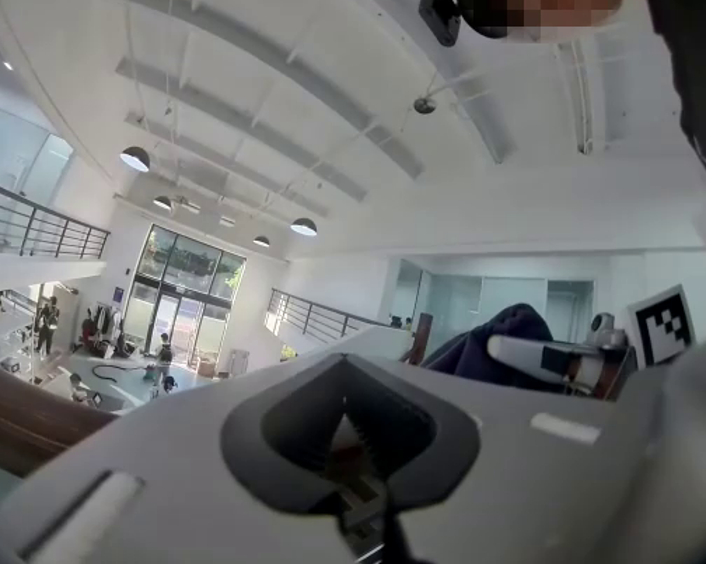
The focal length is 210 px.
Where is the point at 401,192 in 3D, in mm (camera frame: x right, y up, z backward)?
(877, 1587, -3538)

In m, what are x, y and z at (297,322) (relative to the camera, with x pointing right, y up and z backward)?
(-1.398, -1.052, -5.320)

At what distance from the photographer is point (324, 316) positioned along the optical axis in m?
4.376

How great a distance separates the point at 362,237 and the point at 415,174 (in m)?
1.544

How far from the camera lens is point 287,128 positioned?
275.0 cm

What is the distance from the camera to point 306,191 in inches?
174.18

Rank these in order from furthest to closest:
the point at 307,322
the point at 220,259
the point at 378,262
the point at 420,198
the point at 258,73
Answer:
the point at 220,259 > the point at 307,322 > the point at 378,262 > the point at 420,198 > the point at 258,73

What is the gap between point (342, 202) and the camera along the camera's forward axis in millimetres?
4584

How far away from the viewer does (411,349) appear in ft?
9.207

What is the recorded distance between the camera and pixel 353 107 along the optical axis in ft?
7.336

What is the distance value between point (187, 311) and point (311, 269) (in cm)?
429.1

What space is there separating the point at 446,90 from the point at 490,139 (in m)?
1.046

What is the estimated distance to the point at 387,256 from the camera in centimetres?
366.2

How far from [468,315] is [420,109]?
12.873ft

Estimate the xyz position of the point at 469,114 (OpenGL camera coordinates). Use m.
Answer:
(1.278, 1.745, -1.694)

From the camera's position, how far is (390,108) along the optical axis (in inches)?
84.50

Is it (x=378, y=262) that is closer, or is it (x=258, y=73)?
(x=258, y=73)

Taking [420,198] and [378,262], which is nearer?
[420,198]

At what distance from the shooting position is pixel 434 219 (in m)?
2.926

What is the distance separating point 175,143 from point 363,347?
4.949m

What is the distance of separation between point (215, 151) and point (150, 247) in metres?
3.805

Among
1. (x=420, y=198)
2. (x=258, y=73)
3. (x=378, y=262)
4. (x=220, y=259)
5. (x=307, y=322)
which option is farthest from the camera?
(x=220, y=259)
